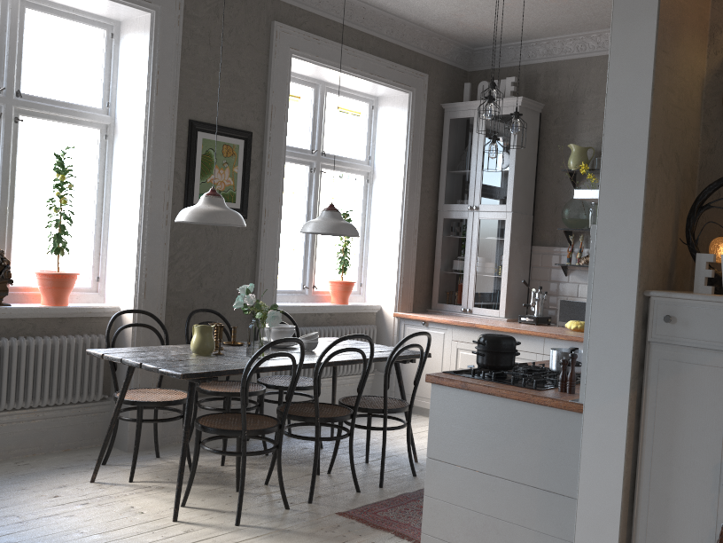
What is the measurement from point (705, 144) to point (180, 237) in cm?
344

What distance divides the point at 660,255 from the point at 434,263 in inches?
177

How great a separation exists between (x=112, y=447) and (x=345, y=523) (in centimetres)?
162

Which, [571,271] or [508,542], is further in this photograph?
[571,271]

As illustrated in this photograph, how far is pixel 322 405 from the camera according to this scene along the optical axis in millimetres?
4646

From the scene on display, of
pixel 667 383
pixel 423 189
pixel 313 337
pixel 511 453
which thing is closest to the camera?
pixel 667 383

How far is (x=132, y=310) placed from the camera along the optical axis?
4.90 metres

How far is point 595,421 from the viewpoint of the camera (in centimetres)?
277

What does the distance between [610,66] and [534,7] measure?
3.41 metres

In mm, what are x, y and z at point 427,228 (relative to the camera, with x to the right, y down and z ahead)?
(604, -392, 7144)

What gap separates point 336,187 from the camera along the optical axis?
11780 millimetres

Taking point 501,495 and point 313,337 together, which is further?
point 313,337

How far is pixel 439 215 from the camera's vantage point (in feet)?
23.4

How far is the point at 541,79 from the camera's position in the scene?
688 centimetres

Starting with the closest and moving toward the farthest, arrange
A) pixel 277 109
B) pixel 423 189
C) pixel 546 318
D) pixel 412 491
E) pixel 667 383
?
pixel 667 383 → pixel 412 491 → pixel 277 109 → pixel 546 318 → pixel 423 189

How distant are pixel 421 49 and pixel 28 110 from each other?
3379mm

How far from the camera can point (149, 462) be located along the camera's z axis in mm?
4846

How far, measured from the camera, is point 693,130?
2.93 metres

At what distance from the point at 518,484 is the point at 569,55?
15.4ft

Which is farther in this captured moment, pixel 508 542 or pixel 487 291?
pixel 487 291

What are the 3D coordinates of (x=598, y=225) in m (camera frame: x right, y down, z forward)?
(0.85, -0.16, 2.78)

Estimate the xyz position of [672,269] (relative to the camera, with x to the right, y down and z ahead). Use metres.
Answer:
(1.16, -0.01, 2.87)

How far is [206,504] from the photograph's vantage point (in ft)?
13.5
